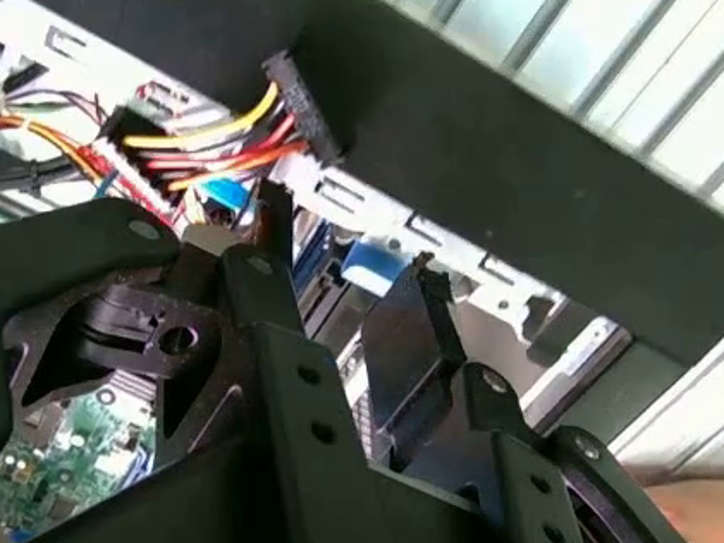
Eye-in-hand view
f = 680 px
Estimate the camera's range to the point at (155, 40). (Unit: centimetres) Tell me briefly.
The point at (155, 40) is at a depth of 14.4 cm.

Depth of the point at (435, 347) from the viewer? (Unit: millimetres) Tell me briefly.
Relative to the camera, the point at (435, 347) sits at a depth of 129 mm.

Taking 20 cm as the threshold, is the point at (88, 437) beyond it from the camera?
Yes.

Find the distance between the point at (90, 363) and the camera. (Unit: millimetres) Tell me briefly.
In this image, the depth of the point at (90, 363) is roughly 99 mm.

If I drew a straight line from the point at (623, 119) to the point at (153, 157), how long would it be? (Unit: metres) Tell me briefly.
The estimated distance from the point at (153, 157) to the point at (623, 119) is 0.255 m.

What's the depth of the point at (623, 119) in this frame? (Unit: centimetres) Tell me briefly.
From where the picture was taken, the point at (623, 119) is about 33.9 cm away.

